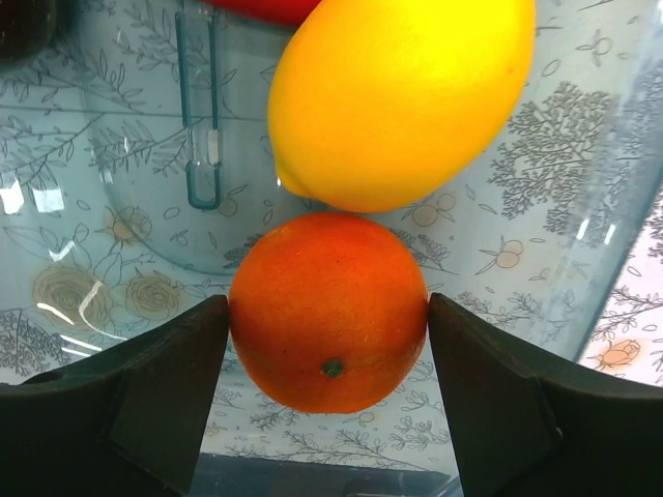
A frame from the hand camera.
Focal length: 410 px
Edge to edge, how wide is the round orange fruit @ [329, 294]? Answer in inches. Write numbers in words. Three inches
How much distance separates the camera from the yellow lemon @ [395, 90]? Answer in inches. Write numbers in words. Four inches
